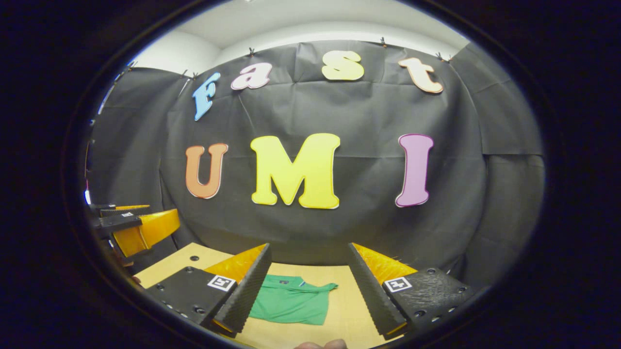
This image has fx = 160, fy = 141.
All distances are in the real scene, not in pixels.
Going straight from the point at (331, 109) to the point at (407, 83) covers 429 millimeters.
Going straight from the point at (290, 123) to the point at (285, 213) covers 388 millimeters.
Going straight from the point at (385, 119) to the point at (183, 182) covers 1011 millimeters.
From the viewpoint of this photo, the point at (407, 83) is 491 millimeters away.
